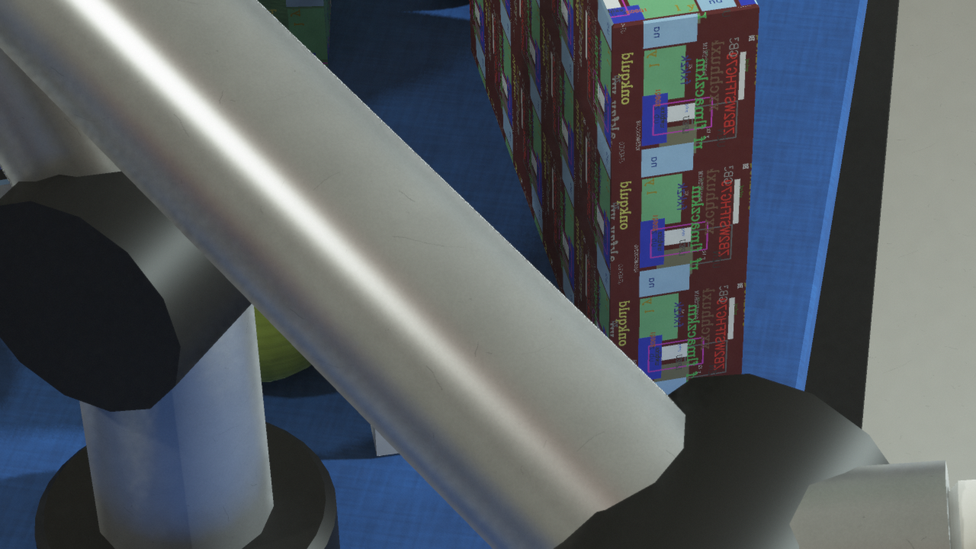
What's the depth to the box at [634, 163]? (Unit: centimeters) A rough figure will do.
106
Tell me how far into the scene the spot at pixel [690, 168] sits, measured from the camera. (Unit: centimeters) A rough figure will do.
107
how far past the spot at pixel [261, 164] is the spot at pixel [115, 498], depth-wise
(Unit: centimeters) A rough figure will do.
21
Find the depth of the spot at pixel [90, 534]. (Unit: centimeters) A rough figure will do.
105
How far does the box at [634, 163] sit from the spot at pixel [495, 21]? (Unit: centimeters) A rough figure will do.
23
